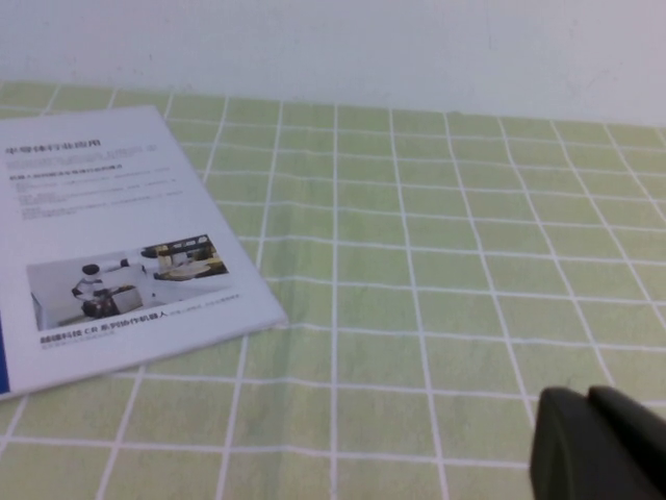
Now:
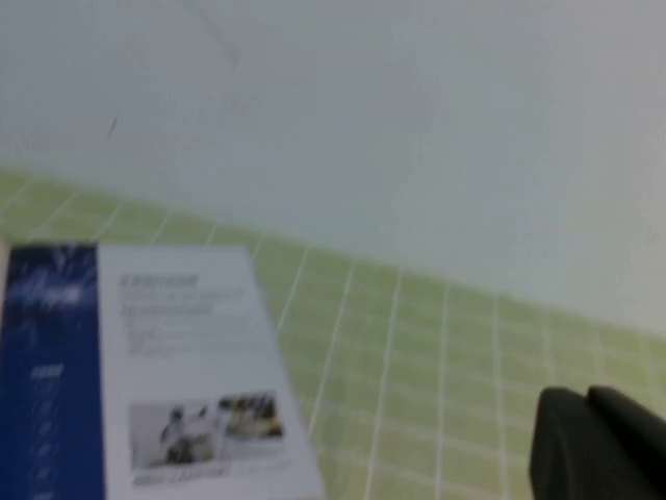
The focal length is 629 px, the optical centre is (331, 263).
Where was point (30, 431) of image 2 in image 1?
out of view
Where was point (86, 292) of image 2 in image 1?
out of view
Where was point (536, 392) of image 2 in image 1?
[506, 191]
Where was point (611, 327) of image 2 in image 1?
[575, 124]
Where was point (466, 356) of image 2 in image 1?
[424, 171]
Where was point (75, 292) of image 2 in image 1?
out of view
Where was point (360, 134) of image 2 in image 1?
out of view
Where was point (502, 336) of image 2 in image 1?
[460, 149]
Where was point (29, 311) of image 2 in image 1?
out of view
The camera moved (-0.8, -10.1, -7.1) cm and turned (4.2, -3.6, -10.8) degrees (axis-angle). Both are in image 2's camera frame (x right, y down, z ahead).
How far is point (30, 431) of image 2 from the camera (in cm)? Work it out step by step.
Same point in image 1: out of view, so can't triangulate
Depth: about 42.2 cm
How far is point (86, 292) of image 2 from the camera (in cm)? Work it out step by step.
Same point in image 1: out of view, so can't triangulate
Depth: about 53.5 cm
